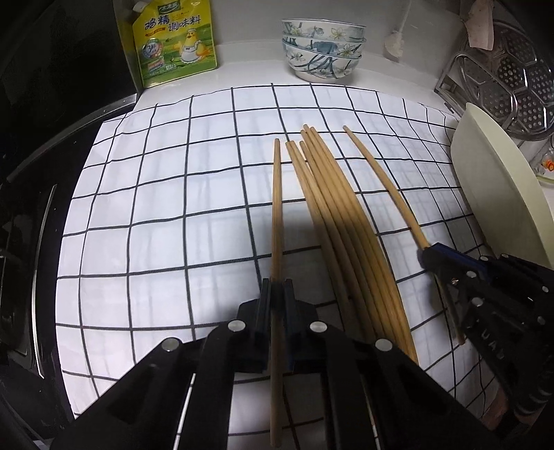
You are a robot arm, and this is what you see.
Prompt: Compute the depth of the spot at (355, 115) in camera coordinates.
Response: 21.0 centimetres

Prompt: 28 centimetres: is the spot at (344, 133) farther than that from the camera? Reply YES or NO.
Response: NO

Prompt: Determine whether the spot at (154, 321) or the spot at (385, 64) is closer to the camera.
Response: the spot at (154, 321)

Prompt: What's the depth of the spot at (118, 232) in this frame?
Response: 13.1 centimetres

